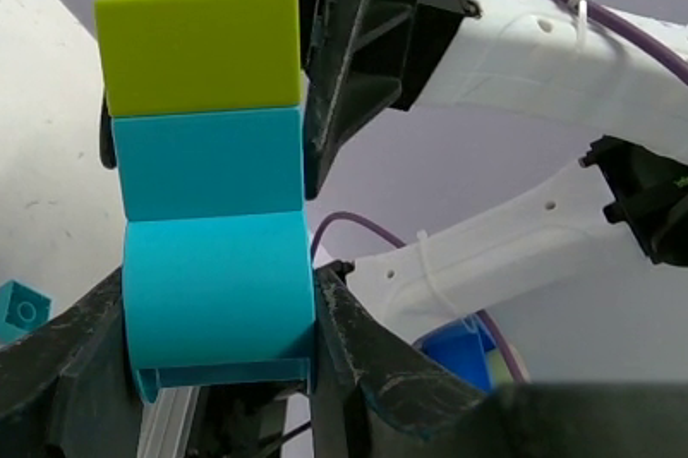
Query: Turning the photo upside down by flipping it top to bottom, on which side would the lime brick at (191, 38) appear, right or left?
Result: left
Query: In normalised coordinates running from -1 at the left edge to +1 at the right edge, is the lime brick at (191, 38)'s horizontal coordinate positive or negative?
Result: negative
Query: Would turning the camera right reduce the error in centring the cyan brick at (206, 163)?
Result: no
